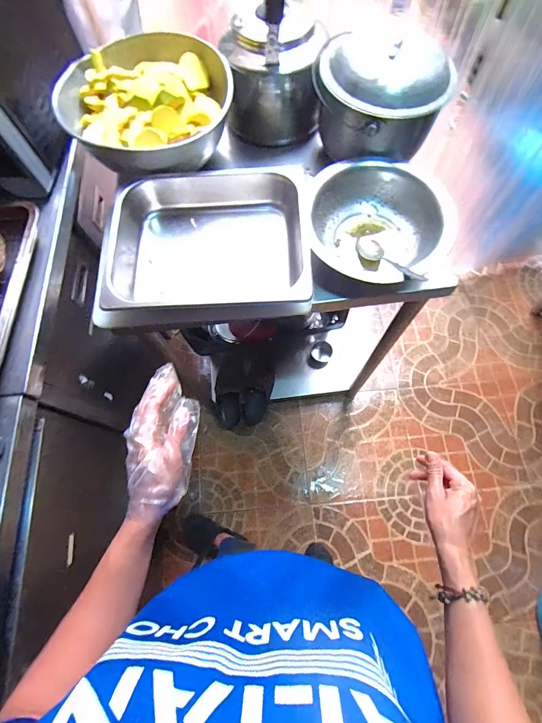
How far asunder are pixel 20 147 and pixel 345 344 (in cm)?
118.9

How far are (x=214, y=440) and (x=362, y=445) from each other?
0.560m

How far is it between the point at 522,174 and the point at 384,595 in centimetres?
120.0

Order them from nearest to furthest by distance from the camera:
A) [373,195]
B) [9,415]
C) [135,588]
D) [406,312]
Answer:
1. [135,588]
2. [9,415]
3. [373,195]
4. [406,312]

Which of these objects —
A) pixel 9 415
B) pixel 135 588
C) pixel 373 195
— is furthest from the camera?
pixel 373 195

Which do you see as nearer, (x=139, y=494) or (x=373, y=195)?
(x=139, y=494)

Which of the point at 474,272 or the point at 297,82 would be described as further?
the point at 474,272

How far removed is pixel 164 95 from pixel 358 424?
1.118 metres

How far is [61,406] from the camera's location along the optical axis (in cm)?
72.2

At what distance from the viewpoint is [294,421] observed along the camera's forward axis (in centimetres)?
130.1

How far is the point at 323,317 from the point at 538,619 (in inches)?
45.45

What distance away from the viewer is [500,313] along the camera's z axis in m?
1.389

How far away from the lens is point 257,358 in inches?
48.50

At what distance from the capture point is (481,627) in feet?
1.113

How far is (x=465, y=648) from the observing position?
341 millimetres

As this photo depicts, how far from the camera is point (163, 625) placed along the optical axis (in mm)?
268

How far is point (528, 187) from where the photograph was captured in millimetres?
1052

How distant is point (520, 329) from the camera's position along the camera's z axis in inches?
53.46

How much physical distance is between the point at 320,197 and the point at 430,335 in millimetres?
1007

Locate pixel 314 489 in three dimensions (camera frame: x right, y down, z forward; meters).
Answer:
(0.154, 0.456, 1.214)

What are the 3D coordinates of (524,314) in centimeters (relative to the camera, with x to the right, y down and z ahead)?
(102.0, -18.8, 137.1)

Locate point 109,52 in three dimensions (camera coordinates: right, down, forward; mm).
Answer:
(-301, -578, 638)
